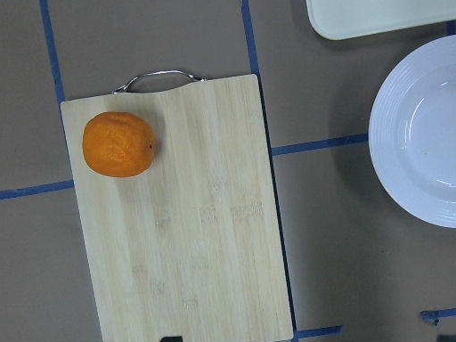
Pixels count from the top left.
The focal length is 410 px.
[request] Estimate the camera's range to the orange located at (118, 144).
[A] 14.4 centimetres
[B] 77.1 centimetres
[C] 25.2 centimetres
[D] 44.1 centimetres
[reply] D
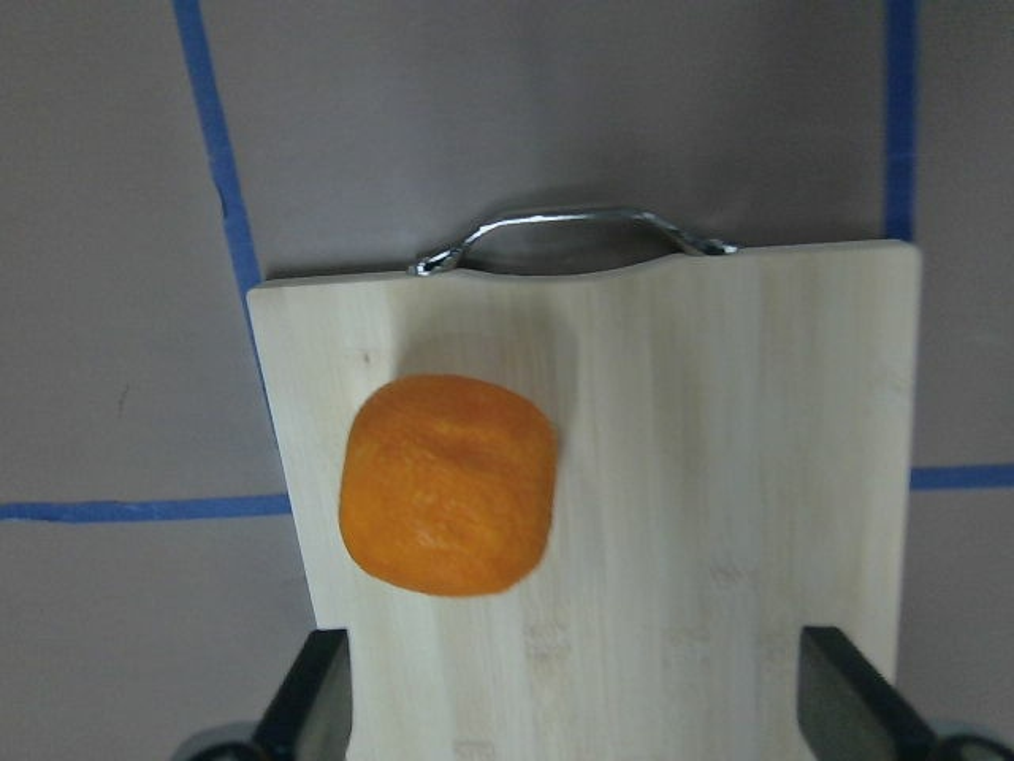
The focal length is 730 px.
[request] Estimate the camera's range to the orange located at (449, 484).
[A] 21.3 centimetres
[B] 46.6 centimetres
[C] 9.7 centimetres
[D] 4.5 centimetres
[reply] A
